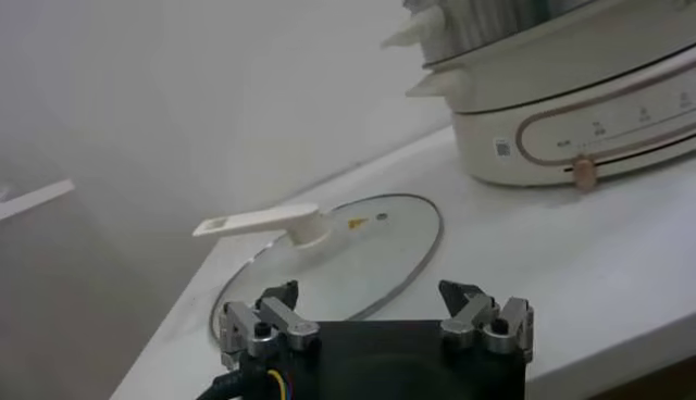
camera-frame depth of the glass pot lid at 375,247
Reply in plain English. The glass pot lid at 375,247 sits about 39.4 cm away.
